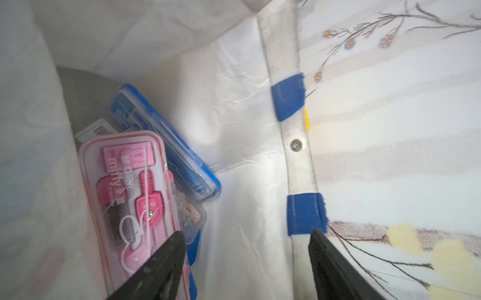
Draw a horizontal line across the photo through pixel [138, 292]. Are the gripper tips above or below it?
Above

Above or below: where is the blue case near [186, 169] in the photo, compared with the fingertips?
Above

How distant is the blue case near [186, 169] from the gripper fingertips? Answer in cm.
Approximately 13.5 cm

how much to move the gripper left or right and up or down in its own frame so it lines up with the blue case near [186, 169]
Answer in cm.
Left: 7.2 cm, then down: 2.8 cm

